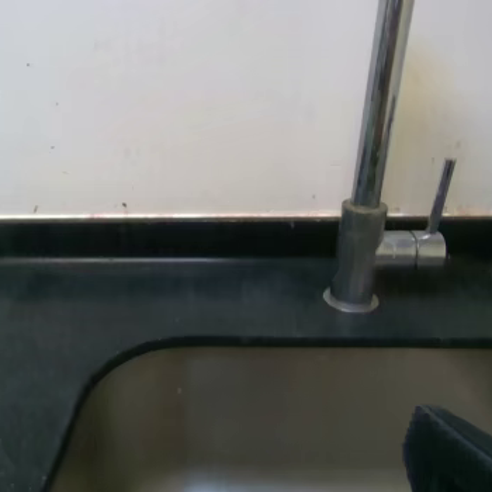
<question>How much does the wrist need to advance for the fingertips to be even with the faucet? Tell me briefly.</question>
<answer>The approach depth from the fingertips to the faucet is about 29.1 centimeters.</answer>
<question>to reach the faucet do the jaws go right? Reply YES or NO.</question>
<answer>YES</answer>
